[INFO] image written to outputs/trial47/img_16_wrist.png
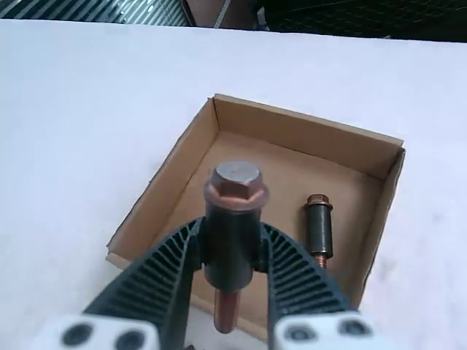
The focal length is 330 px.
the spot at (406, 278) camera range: 21.9 centimetres
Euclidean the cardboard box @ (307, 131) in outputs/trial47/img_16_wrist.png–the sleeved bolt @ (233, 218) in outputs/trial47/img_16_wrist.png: 17.4 centimetres
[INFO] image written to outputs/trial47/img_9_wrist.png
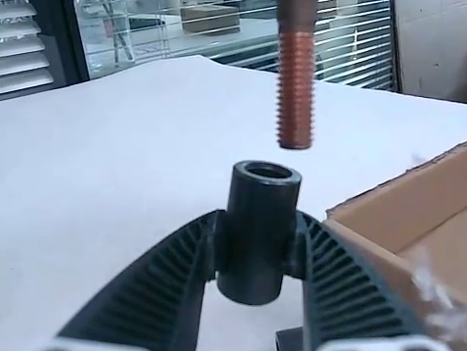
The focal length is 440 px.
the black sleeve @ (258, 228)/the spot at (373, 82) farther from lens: The spot at (373, 82)
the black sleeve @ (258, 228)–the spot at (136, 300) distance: 3.5 centimetres
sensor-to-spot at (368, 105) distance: 42.3 centimetres
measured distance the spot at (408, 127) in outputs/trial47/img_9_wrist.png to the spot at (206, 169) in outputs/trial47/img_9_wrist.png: 17.7 centimetres
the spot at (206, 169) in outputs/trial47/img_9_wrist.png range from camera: 32.6 centimetres
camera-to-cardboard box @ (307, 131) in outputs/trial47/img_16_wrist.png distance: 26.3 centimetres
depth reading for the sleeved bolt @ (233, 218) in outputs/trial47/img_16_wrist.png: 10.6 centimetres
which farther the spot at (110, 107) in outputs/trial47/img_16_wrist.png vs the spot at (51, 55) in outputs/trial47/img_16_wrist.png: The spot at (51, 55) in outputs/trial47/img_16_wrist.png
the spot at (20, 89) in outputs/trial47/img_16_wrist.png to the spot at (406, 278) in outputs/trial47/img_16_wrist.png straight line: 44.9 centimetres
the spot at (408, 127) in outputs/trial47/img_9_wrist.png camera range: 36.6 centimetres
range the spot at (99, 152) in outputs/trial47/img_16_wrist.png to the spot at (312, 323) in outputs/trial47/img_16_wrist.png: 29.7 centimetres
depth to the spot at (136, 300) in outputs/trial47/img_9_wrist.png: 9.1 centimetres
